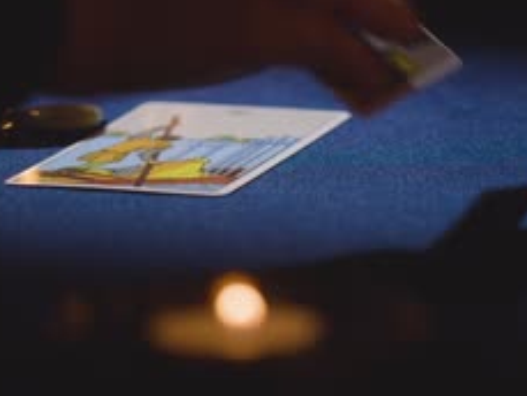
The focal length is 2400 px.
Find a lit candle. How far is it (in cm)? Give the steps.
Location: (235, 325)
Edge pixels: (148, 328), (321, 323)
Size in pixels = sqrt((321 - 148)**2 + (328 - 323)**2) = 173 px
Real size ~ 3.9 cm
Distance from the camera = focal length * real size / size in pixels = 2400 * 3.9 / 173 = 54.1 cm
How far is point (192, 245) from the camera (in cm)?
60.7
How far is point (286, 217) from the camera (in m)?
0.631
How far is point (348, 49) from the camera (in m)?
0.646
